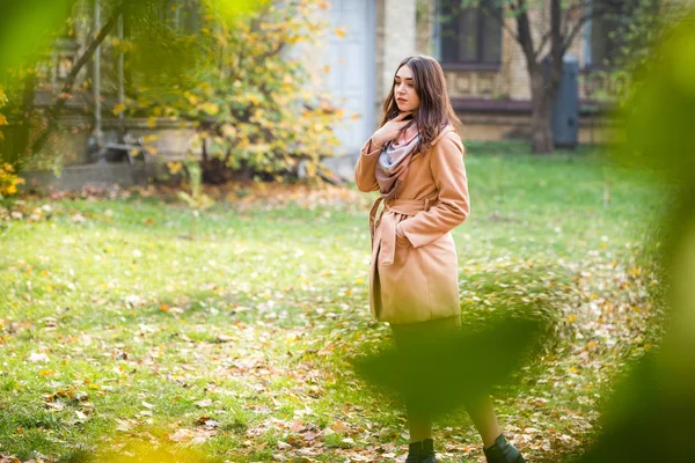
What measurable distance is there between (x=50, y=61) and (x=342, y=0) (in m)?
29.5

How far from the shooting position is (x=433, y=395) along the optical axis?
0.93 m

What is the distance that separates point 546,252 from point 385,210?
1180 centimetres

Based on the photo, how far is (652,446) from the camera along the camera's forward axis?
2.63 feet

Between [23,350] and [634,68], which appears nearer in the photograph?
[634,68]

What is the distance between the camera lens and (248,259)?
59.6 feet

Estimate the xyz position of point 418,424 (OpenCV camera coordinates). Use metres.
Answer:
(0.04, 0.12, 1.14)

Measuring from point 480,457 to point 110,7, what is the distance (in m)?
7.58

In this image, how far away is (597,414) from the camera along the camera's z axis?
3.07 ft

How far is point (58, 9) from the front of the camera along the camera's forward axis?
1.13 metres

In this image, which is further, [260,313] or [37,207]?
[37,207]

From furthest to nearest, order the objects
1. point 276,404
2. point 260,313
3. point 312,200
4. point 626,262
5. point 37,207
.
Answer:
point 312,200 > point 37,207 > point 260,313 > point 276,404 > point 626,262

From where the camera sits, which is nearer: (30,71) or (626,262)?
(30,71)

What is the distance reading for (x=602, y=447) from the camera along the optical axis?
2.71 feet

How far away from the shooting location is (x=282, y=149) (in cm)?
2664

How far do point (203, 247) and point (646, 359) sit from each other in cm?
1772

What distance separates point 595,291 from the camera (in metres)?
16.1

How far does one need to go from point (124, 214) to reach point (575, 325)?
1996cm

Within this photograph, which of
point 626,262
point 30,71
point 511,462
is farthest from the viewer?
point 511,462

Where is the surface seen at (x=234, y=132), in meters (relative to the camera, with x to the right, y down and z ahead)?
(-1.50, -1.31, 25.19)

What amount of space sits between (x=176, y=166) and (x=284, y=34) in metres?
2.23

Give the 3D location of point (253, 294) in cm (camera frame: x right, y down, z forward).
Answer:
(-78, 52, 1577)

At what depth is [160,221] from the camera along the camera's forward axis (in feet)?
68.9
